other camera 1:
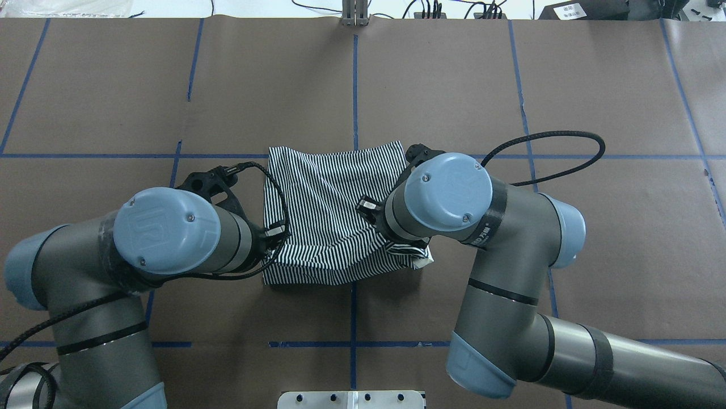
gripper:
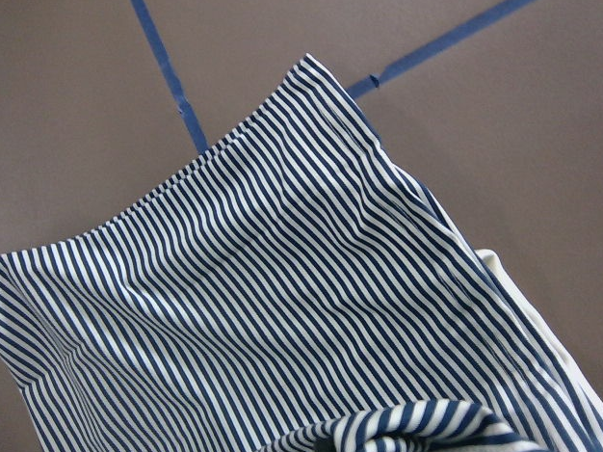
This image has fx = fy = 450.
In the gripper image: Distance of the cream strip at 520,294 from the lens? Looking through the camera, the cream strip at 520,294 is about 25.1cm away.
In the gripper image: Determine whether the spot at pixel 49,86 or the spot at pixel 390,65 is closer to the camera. Of the spot at pixel 49,86 and the spot at pixel 390,65, the lower depth value goes to the spot at pixel 390,65.
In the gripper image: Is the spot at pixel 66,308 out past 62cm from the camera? no
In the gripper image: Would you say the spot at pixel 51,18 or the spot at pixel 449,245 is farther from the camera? Comparing the spot at pixel 449,245 and the spot at pixel 51,18, the more distant object is the spot at pixel 51,18.
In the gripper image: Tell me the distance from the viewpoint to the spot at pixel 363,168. Relative to the camera, the spot at pixel 363,168 sits at a depth of 27.0cm.
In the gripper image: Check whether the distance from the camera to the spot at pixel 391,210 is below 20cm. no
